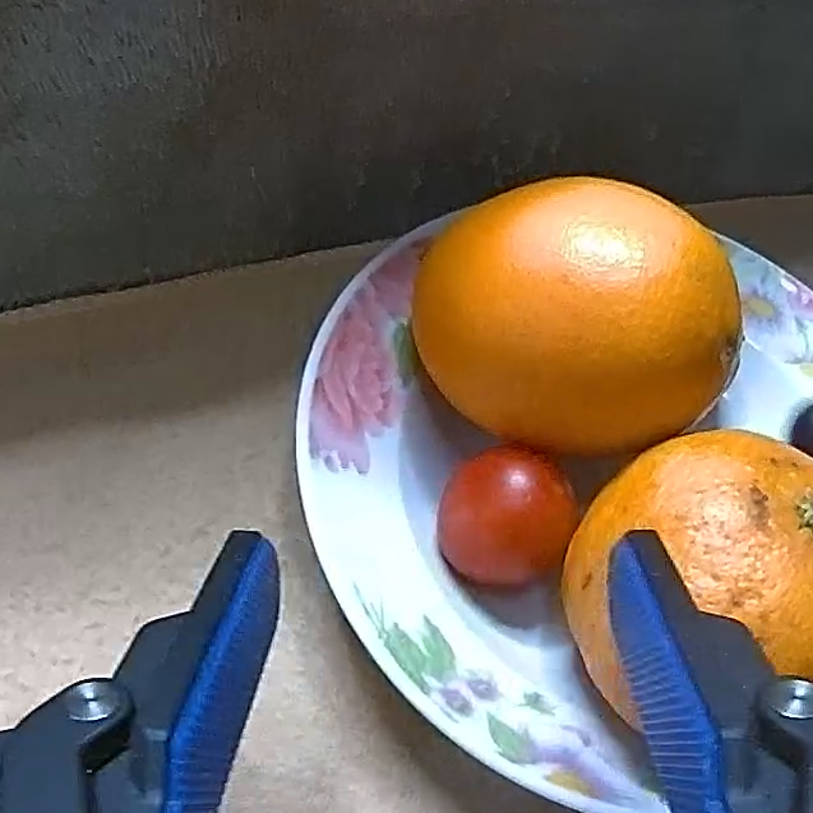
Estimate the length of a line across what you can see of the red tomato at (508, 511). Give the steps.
Physical size ≈ 3.2 cm
Opposite edges: (478, 587), (533, 451)
Size in pixels = √((533 − 478)² + (587 − 451)²) = 147 px
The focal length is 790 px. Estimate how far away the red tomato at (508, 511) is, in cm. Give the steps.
Distance = focal length × physical size ÷ size in pixels = 790 × 3.2 ÷ 147 = 17.2 cm
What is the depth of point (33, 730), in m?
0.069
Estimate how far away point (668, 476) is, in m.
0.143
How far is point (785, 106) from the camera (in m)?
0.257
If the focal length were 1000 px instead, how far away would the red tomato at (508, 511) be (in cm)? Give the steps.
Distance = focal length × physical size ÷ size in pixels = 1000 × 3.2 ÷ 147 = 21.8 cm
